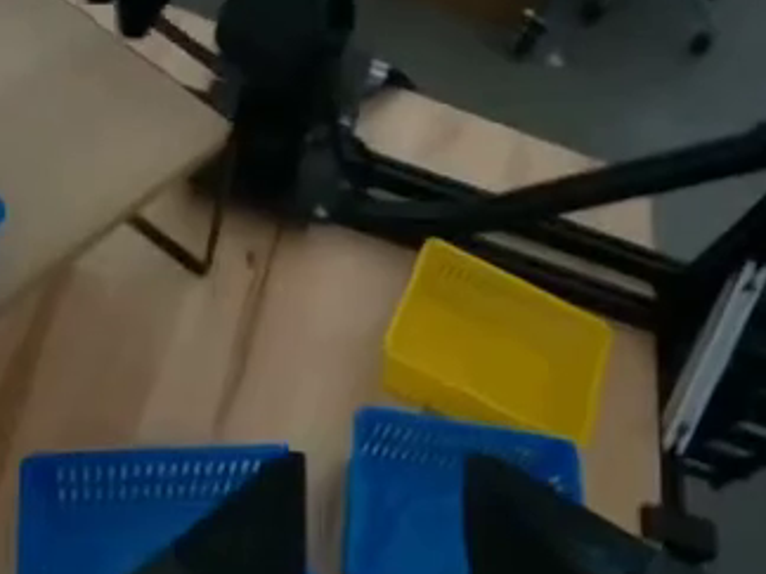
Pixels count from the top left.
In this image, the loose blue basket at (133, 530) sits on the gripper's left.
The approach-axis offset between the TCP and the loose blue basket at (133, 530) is 0.30 metres.
